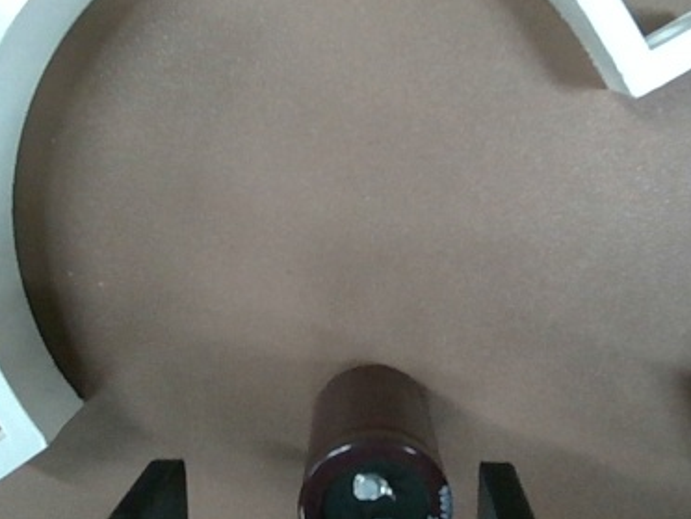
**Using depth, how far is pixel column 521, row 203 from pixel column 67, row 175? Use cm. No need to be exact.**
11 cm.

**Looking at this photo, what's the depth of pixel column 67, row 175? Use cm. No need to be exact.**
17 cm.

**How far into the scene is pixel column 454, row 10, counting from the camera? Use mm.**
165 mm.

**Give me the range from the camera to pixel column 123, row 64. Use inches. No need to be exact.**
7 in.

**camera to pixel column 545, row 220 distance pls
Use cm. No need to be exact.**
17 cm.

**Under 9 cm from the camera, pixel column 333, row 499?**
No.

